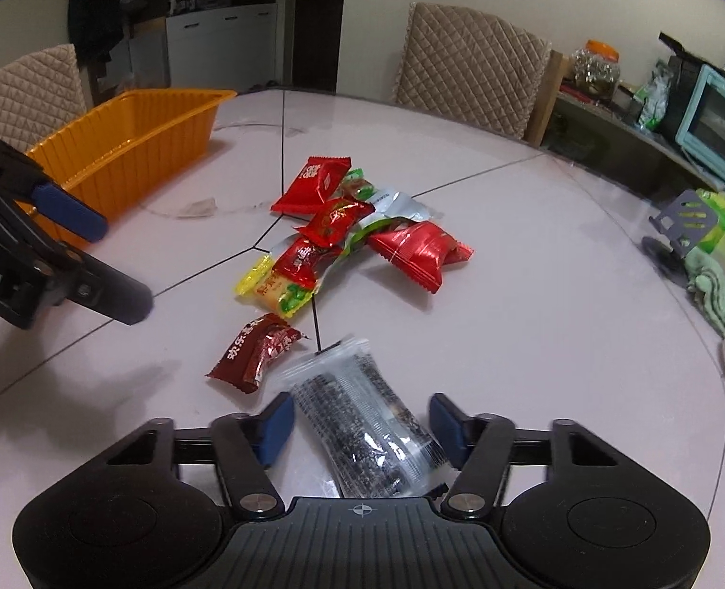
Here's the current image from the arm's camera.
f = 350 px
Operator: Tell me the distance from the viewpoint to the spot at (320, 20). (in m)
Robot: approximately 2.327 meters
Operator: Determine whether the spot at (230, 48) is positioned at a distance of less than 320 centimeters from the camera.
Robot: yes
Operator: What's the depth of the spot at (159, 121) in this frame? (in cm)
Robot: approximately 35.5 centimeters
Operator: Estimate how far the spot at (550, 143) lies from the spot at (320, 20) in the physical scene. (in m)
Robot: approximately 2.418 meters
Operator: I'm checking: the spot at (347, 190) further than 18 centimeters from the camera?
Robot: yes
